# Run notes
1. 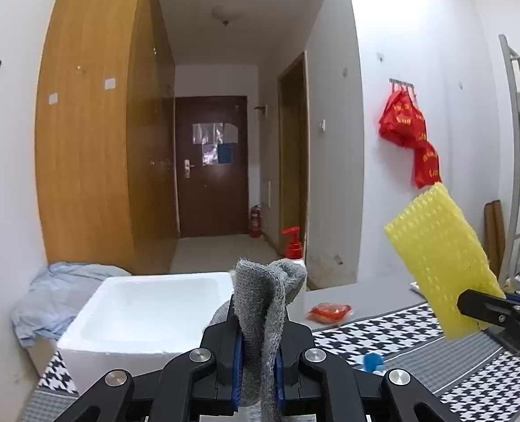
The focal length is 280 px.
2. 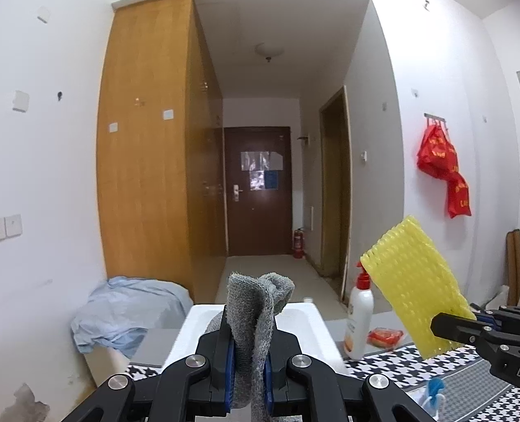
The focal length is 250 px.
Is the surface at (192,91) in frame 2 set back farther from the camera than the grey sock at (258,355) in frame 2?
Yes.
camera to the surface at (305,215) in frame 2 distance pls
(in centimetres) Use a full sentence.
From the lens, the surface at (305,215) in frame 2 is about 383 cm away.
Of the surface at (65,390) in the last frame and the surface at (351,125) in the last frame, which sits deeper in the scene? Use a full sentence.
Of the surface at (65,390) in the last frame and the surface at (351,125) in the last frame, the one farther from the camera is the surface at (351,125) in the last frame.
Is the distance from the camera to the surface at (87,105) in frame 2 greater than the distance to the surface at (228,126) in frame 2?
No.
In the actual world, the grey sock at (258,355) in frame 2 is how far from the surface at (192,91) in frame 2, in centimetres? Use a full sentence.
From the grey sock at (258,355) in frame 2 to the surface at (192,91) in frame 2 it is 174 cm.
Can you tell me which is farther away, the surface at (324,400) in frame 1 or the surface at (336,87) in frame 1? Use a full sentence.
Of the pair the surface at (324,400) in frame 1 and the surface at (336,87) in frame 1, the one farther out is the surface at (336,87) in frame 1.
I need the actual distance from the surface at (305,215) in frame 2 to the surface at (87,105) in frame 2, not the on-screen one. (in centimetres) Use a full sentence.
Going straight from the surface at (305,215) in frame 2 to the surface at (87,105) in frame 2 covers 325 cm.
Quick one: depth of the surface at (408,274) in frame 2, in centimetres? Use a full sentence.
Looking through the camera, the surface at (408,274) in frame 2 is about 16 cm away.
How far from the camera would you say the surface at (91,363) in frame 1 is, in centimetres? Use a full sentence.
Along the camera's viewing axis, the surface at (91,363) in frame 1 is 18 cm out.
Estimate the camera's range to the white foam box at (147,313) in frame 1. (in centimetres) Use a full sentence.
Seen from the camera, the white foam box at (147,313) in frame 1 lies at a depth of 34 cm.
